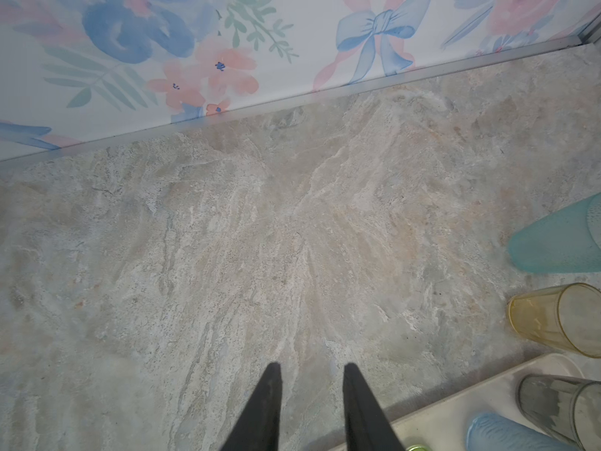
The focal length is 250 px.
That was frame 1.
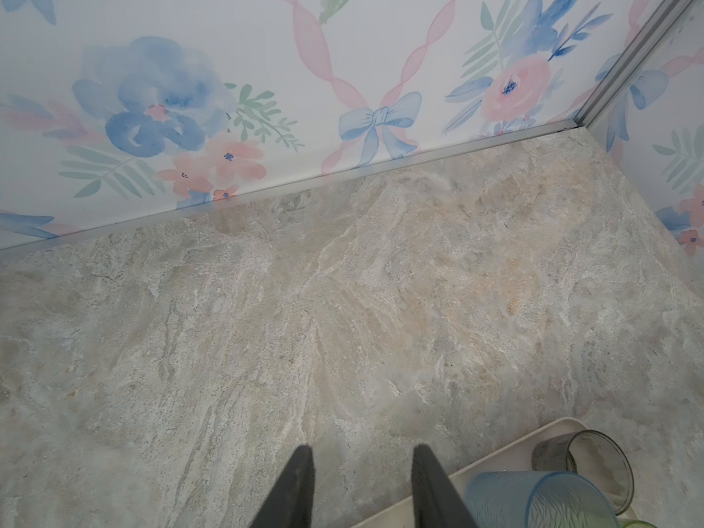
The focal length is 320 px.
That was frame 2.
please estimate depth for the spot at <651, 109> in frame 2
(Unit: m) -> 0.610
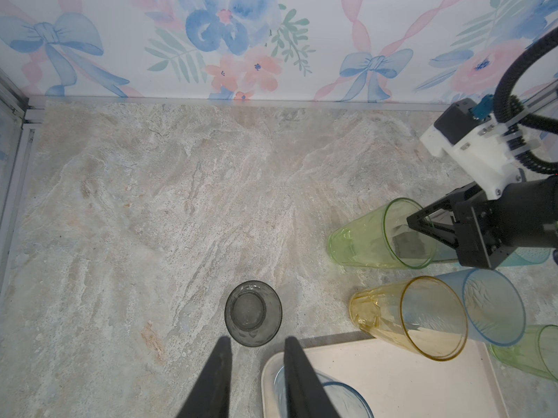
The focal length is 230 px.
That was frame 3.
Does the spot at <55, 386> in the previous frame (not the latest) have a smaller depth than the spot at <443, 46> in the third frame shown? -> Yes
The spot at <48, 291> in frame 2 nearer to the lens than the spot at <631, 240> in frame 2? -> Yes
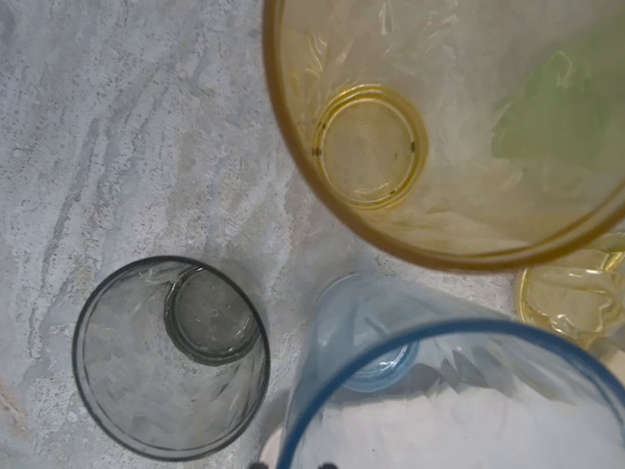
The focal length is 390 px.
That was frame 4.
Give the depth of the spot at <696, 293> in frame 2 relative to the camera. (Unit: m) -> 0.526
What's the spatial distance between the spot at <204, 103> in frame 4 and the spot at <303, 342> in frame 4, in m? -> 0.135
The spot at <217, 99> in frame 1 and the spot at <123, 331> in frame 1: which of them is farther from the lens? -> spot at <217, 99> in frame 1
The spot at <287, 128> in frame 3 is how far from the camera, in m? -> 0.489
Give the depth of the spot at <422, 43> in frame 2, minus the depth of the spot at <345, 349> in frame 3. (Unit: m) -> 0.081
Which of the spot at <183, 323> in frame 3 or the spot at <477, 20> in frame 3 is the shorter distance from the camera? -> spot at <183, 323> in frame 3
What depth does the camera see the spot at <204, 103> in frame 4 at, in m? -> 0.210
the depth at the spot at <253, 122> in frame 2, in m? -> 0.459
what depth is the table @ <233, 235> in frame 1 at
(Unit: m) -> 0.353
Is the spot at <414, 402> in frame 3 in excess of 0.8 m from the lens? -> No
